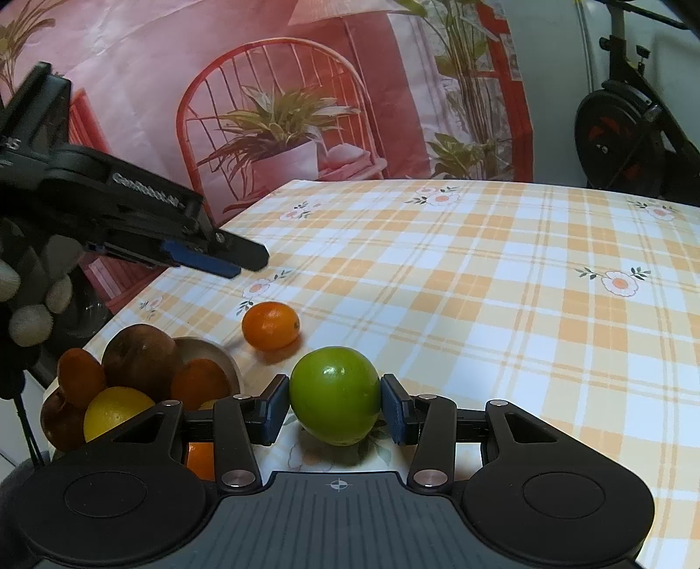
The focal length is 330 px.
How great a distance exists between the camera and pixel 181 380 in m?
0.18

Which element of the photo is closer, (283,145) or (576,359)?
(576,359)

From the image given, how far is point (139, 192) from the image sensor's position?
117 millimetres

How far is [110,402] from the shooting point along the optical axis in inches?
5.95

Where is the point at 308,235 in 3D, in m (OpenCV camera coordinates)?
(-0.032, -0.083, 0.374)

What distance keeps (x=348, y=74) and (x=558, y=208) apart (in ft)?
1.71

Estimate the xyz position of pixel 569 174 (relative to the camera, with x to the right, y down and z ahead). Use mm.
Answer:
(1032, -580, 1075)

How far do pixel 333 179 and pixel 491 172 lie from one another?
45.0 centimetres

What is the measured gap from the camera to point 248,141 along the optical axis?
0.58 m

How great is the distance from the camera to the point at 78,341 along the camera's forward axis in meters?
0.81

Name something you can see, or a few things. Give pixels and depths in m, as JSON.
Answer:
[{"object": "desk", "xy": [482, 280], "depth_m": 0.223}, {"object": "green fruit", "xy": [334, 406], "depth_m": 0.121}, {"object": "fruit bowl", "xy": [219, 353], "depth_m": 0.206}, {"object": "small orange fruit", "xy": [270, 326], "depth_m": 0.216}]

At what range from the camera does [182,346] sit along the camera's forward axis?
0.747 feet

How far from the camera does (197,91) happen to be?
0.49 meters

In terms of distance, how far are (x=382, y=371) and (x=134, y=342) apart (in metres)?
0.17

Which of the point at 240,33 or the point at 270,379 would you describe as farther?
the point at 240,33

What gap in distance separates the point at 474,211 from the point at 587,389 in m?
0.23

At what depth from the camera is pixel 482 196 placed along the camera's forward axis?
0.33 meters

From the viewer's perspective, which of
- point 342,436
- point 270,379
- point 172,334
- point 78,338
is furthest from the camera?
point 78,338
